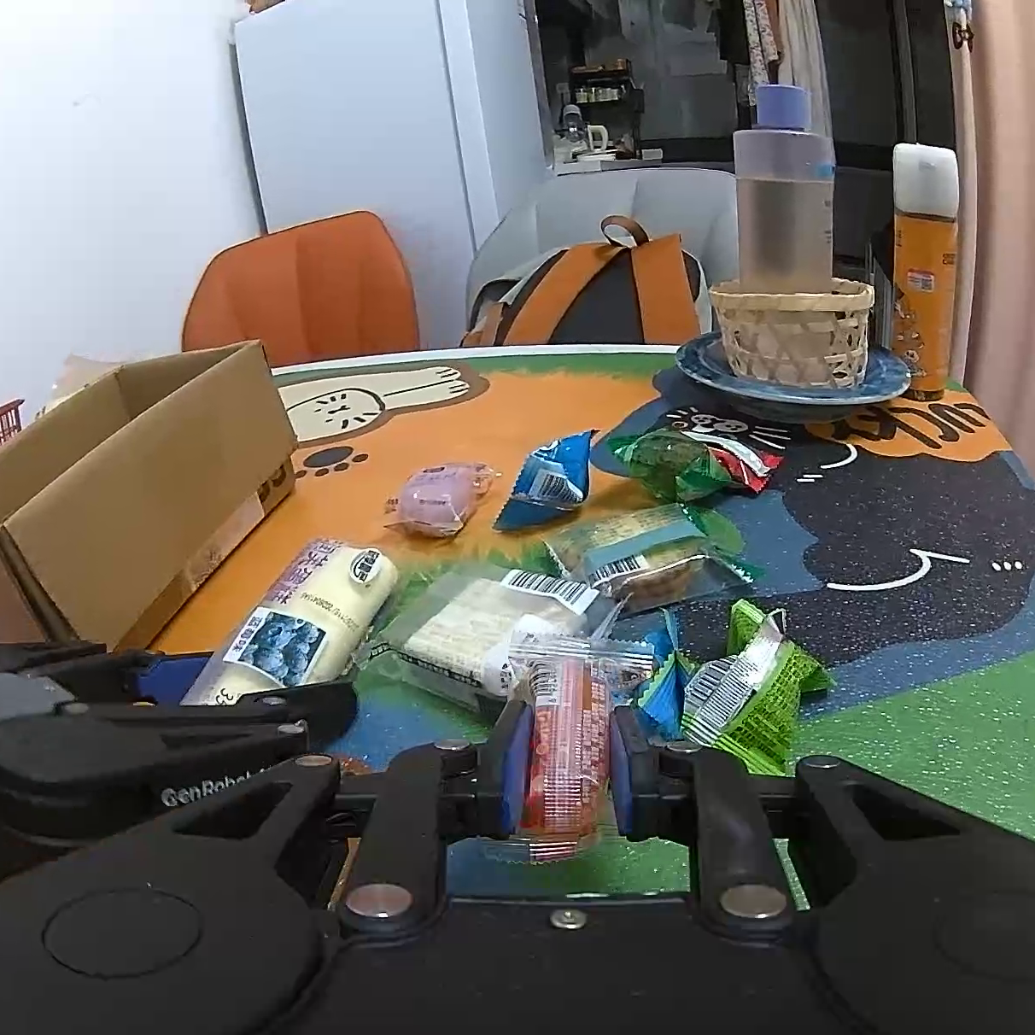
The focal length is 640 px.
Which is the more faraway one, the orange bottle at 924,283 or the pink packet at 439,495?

orange bottle

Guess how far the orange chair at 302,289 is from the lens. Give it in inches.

43.2

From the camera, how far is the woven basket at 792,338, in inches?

14.0

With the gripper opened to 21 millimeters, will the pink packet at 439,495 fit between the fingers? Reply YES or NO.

NO.

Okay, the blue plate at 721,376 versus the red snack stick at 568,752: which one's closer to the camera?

red snack stick

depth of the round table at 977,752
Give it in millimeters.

176

